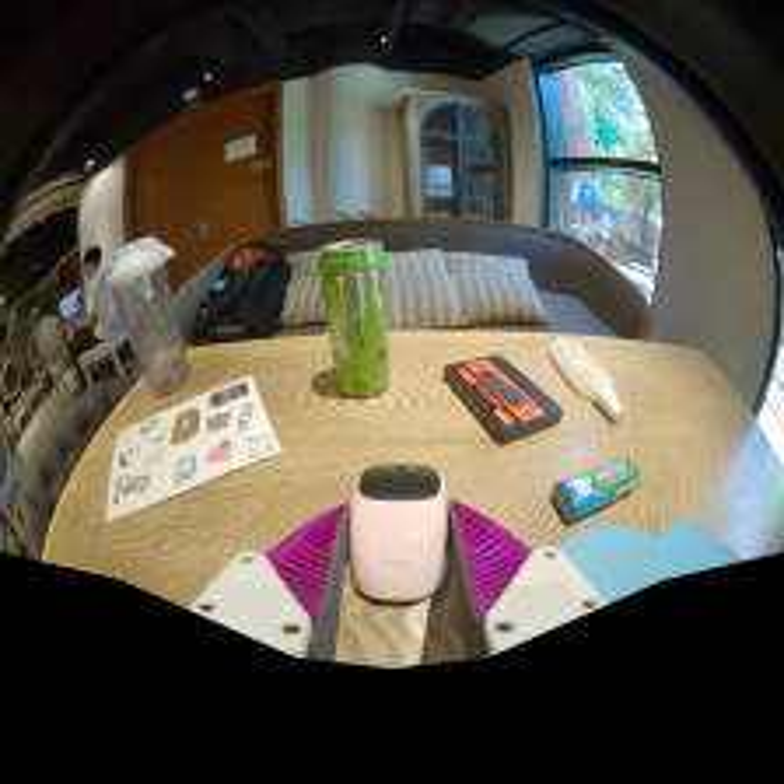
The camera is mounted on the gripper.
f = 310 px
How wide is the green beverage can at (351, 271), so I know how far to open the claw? ~5.1 cm
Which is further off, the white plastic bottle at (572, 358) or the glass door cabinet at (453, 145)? the glass door cabinet
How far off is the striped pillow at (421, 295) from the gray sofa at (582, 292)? ~75.0 cm
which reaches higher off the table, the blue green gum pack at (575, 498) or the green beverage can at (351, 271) the green beverage can
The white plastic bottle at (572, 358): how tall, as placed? ~2.4 cm
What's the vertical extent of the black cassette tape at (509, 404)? ~1.7 cm
